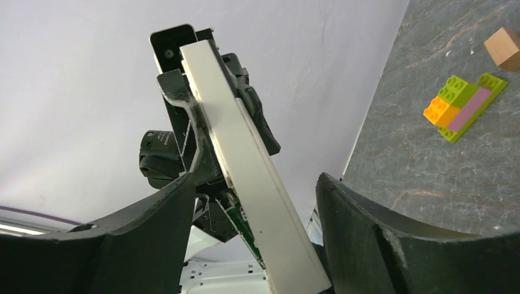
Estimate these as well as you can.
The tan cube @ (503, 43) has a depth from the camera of thirty-two centimetres.
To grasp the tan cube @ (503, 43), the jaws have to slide right.
